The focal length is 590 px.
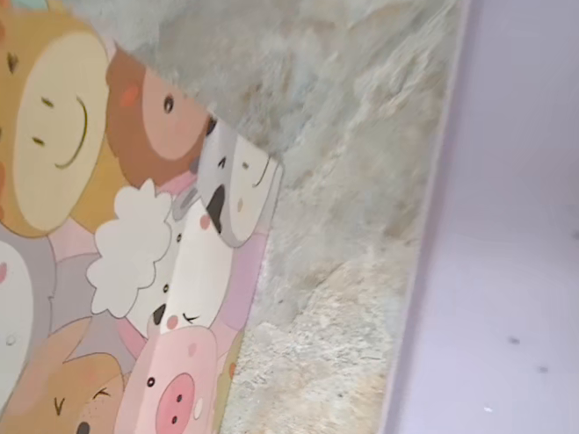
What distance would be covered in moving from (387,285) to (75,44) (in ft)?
0.49

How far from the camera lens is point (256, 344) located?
273 millimetres

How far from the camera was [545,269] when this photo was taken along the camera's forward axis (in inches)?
9.02

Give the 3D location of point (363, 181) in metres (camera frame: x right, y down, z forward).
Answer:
(0.033, -0.013, 0.269)

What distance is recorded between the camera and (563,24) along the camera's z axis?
247mm

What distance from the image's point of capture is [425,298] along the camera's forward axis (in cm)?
24.4

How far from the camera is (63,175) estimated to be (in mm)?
172

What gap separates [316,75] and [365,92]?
1.04 inches

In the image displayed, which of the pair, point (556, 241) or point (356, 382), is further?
point (356, 382)

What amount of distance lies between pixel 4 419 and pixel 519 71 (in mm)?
223

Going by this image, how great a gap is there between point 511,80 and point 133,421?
198 mm

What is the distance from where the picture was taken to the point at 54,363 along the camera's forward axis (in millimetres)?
178

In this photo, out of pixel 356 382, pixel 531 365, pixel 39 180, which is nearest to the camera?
pixel 39 180

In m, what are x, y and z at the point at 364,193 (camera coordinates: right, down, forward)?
(0.034, -0.008, 0.268)

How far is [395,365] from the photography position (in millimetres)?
236

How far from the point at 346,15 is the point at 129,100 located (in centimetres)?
13.7

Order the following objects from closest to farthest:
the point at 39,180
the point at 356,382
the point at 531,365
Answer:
the point at 39,180, the point at 531,365, the point at 356,382

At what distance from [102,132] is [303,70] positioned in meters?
0.13

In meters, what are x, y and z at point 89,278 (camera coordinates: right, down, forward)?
(-0.062, 0.019, 0.186)

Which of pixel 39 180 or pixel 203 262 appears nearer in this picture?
pixel 39 180

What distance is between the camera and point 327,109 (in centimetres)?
28.4

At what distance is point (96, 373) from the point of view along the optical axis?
19.5 cm
